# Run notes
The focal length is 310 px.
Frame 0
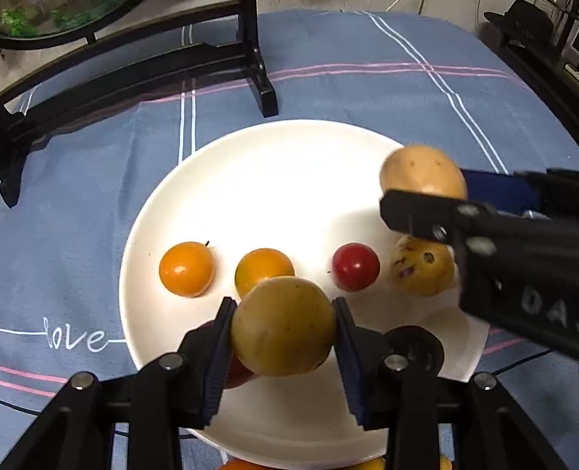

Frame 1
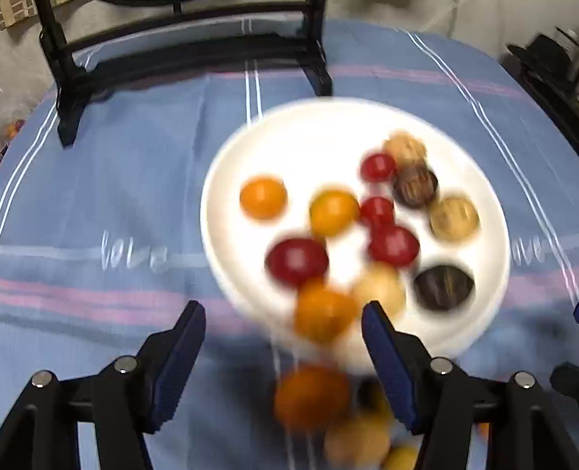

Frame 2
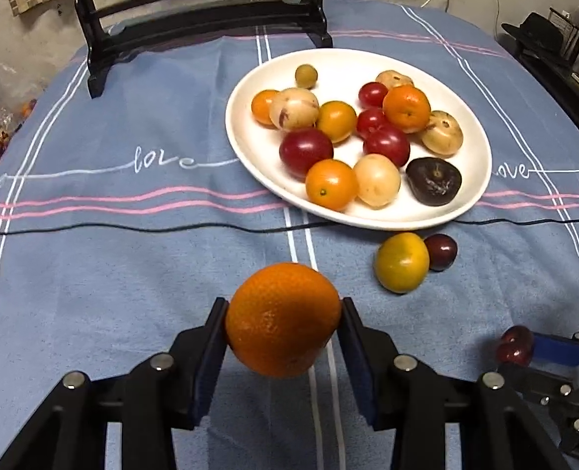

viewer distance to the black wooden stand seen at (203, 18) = 13.9 inches
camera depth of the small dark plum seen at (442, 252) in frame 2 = 7.8 inches
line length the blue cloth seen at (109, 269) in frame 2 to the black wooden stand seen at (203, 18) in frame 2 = 14.8 inches
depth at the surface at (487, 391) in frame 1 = 2.6 inches
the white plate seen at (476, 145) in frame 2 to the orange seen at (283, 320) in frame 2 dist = 10.6 inches
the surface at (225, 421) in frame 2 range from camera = 6.2 inches
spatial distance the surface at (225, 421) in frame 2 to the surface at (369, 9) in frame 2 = 25.4 inches
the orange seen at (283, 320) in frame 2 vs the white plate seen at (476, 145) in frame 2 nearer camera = the orange
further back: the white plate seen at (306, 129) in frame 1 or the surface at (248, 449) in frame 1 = the white plate seen at (306, 129) in frame 1
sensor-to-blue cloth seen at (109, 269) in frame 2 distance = 8.0 inches
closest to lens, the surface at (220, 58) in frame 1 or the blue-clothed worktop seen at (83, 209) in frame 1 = the blue-clothed worktop seen at (83, 209) in frame 1
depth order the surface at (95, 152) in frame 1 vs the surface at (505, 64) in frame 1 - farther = the surface at (505, 64) in frame 1
